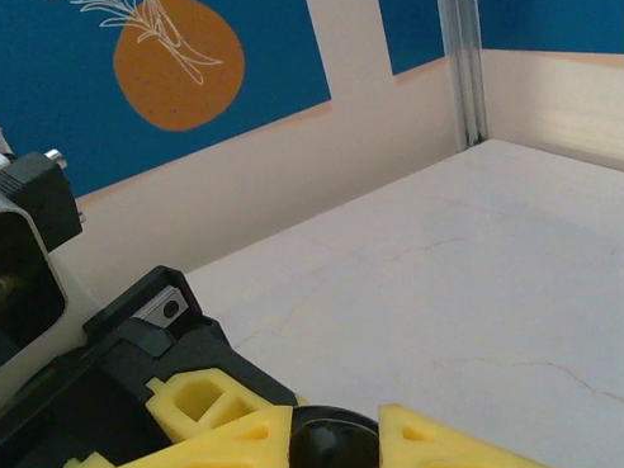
Would you say the spot at <582, 452> or the spot at <444, 461> is farther from the camera?
The spot at <582, 452>.
What is the distance between the spot at <543, 255> and the spot at <392, 400>, measured point to point, in meters?
0.227 meters.
What's the distance to the spot at <595, 188> from the camera position, in meters?
0.573 meters.
Which is further into the scene, the spot at <543, 255> or the spot at <392, 400>?
The spot at <543, 255>.
